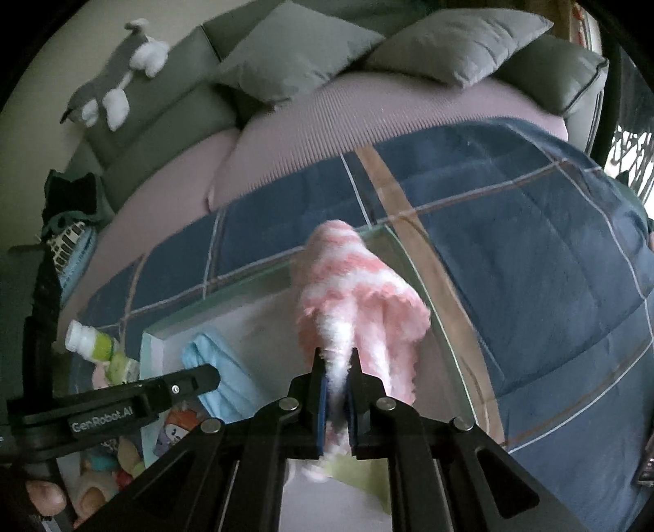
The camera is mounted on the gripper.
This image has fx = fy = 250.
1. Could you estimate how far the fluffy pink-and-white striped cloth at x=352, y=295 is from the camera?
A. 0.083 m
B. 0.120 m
B
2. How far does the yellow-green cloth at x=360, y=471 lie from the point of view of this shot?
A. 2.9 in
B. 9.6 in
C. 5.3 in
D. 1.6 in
C
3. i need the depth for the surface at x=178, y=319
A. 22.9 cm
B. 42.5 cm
A
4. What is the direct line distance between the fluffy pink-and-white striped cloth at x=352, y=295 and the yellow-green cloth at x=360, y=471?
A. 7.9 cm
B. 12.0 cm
B
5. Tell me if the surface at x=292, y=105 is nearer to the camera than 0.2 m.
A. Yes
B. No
B
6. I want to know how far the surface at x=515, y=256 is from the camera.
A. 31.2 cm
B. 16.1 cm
B
